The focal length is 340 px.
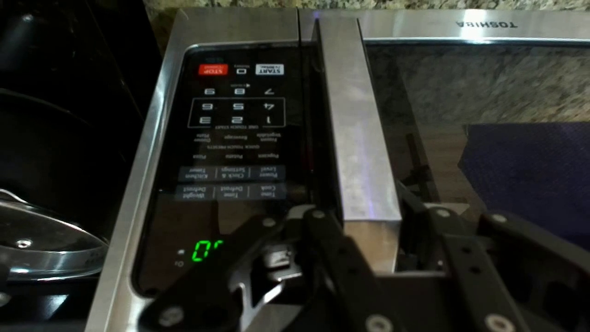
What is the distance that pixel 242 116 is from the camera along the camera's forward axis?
25.1cm

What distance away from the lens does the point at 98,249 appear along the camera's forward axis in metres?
0.36

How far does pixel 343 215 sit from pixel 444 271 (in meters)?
0.05

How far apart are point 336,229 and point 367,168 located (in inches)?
1.75

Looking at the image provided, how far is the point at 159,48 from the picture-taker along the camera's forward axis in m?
0.34

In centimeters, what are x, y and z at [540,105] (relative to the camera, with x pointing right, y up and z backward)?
(21.0, 5.3, -29.2)

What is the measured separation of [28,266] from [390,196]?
0.40m

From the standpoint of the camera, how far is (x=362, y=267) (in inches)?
3.59

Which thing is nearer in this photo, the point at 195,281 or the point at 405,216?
the point at 195,281

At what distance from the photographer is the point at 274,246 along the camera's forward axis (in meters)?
0.11

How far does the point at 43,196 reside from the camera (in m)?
0.30

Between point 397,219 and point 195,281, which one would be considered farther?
point 397,219

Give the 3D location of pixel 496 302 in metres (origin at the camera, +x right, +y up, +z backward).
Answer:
(0.045, -0.030, -0.076)

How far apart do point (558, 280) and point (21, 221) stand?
1.224 ft

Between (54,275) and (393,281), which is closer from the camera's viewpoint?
(393,281)

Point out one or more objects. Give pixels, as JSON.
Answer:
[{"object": "control panel", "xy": [240, 138]}, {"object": "handle", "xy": [362, 133]}]

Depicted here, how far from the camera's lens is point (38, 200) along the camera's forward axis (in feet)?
0.99

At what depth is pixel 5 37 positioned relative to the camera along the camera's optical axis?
0.906 ft
